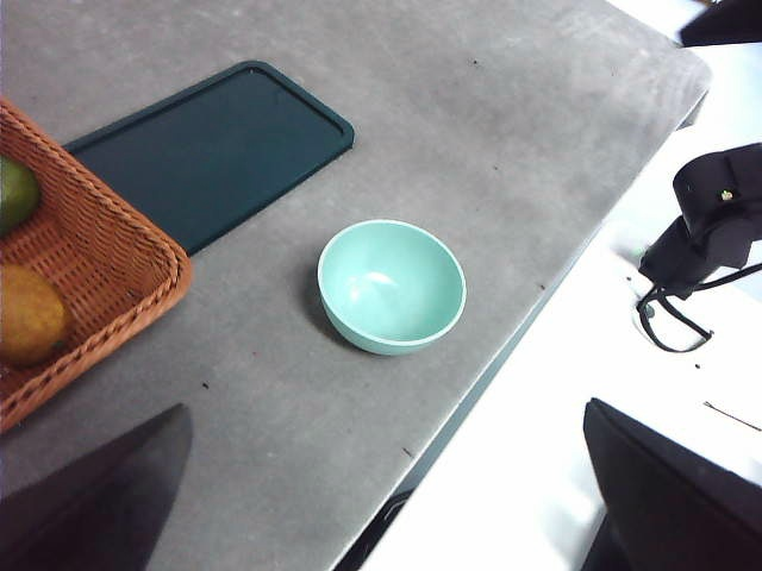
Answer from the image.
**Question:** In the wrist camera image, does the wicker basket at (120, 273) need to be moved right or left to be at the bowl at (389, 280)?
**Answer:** right

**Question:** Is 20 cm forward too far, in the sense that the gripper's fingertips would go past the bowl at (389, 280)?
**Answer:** no

